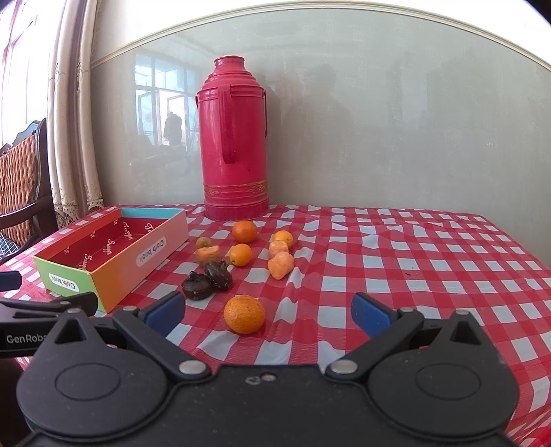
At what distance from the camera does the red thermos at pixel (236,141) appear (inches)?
About 19 inches

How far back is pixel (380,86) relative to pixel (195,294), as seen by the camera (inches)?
About 9 inches

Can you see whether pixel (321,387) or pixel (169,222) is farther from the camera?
Pixel (169,222)

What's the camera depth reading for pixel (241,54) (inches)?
About 21 inches

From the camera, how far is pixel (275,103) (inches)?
About 22 inches

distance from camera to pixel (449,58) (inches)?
About 16 inches

